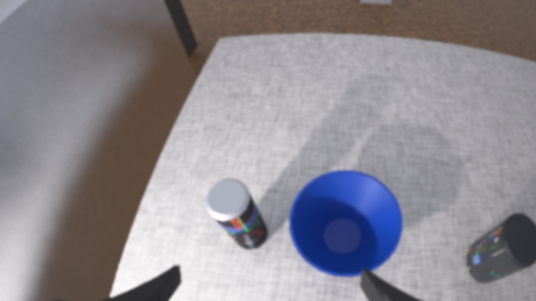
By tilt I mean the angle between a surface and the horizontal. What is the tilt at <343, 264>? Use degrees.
57
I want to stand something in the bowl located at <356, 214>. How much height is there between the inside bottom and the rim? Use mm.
66
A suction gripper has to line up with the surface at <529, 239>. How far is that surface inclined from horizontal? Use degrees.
0
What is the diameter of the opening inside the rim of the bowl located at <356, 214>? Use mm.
140
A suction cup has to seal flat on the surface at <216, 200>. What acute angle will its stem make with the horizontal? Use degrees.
89
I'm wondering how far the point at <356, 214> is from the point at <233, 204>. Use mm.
193
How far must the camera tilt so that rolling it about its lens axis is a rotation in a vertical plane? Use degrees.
53
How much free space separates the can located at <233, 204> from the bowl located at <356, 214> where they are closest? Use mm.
39
